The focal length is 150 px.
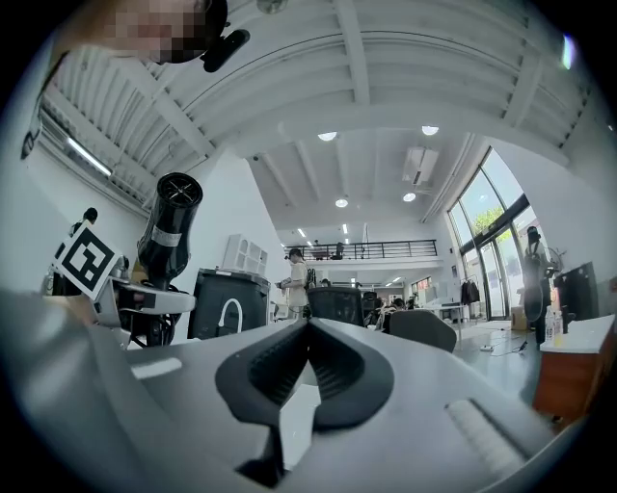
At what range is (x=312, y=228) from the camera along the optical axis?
731.6cm

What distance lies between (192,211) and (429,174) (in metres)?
6.62

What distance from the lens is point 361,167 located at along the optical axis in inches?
198.59

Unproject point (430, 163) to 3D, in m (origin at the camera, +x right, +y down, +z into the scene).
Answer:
(4.123, -2.817, 3.726)

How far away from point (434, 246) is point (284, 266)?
263.14 inches

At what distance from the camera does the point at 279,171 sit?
18.307 ft

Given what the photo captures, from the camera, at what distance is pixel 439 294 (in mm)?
5007

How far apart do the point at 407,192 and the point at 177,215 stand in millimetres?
7325

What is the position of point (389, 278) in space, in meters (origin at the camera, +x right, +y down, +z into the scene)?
(4.033, 1.664, 6.680)

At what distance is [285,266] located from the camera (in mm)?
4682

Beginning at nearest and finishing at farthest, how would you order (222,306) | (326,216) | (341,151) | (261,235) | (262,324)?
(222,306), (262,324), (261,235), (341,151), (326,216)

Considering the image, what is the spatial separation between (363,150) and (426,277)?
6698 millimetres

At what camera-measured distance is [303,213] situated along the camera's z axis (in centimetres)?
715.2

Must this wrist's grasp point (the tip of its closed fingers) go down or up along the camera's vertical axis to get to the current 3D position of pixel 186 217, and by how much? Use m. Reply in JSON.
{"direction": "up", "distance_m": 0.080}

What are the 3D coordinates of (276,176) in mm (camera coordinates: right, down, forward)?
(-1389, -2888, 5685)

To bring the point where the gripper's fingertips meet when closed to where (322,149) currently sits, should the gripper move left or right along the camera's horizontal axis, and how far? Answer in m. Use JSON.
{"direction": "right", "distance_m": 0.474}

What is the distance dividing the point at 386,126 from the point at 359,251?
593.8 centimetres

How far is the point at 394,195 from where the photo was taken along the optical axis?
232.24 inches

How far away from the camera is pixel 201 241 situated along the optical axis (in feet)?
3.52

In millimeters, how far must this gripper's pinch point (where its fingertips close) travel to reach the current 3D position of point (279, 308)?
4114

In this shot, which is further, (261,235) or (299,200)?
(299,200)

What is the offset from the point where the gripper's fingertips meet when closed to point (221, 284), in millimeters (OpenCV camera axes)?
(-679, 250, 909)

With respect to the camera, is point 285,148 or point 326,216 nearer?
point 285,148

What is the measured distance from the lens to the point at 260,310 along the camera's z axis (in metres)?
1.12

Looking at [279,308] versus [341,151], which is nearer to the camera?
[279,308]

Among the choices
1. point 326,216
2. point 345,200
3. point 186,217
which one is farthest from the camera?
point 326,216

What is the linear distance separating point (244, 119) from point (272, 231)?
9.408 feet
